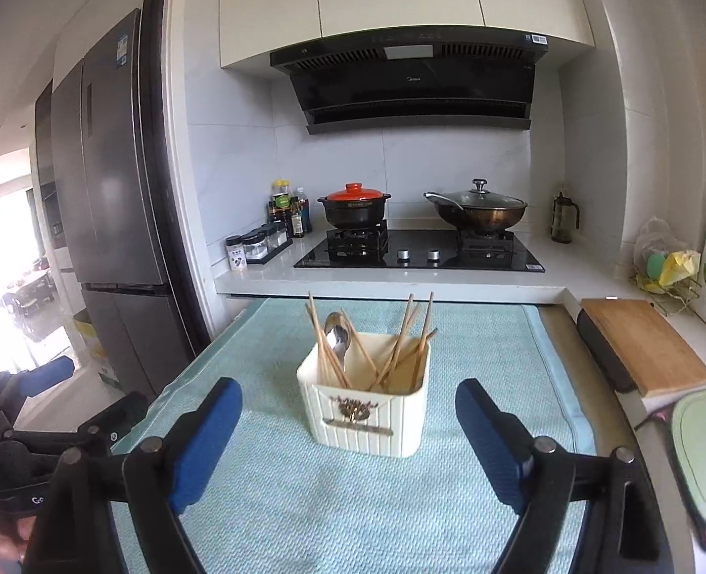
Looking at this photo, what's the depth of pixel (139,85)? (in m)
0.637 m
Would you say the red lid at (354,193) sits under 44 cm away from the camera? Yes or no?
no
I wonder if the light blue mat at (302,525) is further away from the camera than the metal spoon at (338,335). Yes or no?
no
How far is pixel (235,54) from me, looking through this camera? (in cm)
79.6 cm
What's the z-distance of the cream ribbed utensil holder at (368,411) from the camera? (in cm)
35.2 cm
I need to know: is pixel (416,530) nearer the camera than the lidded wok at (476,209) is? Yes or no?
yes
